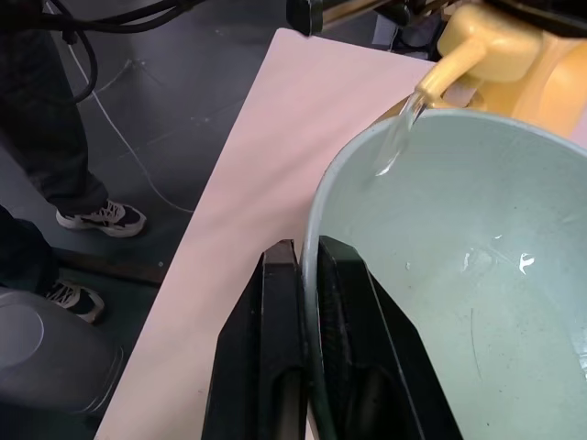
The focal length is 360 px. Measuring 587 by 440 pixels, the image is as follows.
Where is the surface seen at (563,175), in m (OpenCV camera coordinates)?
(0.103, -0.017, 0.134)

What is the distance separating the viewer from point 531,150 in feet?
0.43

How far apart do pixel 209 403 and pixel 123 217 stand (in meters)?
1.15

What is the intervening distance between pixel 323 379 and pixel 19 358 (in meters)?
0.36

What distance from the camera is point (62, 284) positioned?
0.89 m

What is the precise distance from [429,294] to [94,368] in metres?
0.37

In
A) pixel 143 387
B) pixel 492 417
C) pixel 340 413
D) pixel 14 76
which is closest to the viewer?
pixel 340 413

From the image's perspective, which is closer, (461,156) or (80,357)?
(461,156)

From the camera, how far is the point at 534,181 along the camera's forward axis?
0.14 metres

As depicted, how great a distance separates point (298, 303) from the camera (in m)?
0.07

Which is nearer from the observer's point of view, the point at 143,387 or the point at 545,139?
the point at 545,139

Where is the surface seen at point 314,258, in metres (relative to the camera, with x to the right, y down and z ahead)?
(0.006, 0.009, 0.084)

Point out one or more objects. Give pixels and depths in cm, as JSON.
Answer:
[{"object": "bowl", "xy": [458, 257], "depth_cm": 14.3}]

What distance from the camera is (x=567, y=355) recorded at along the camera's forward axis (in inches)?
5.31

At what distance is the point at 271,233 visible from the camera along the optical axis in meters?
0.30

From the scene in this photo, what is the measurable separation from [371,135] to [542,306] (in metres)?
0.10

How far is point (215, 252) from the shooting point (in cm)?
27.9

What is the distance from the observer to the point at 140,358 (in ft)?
0.74
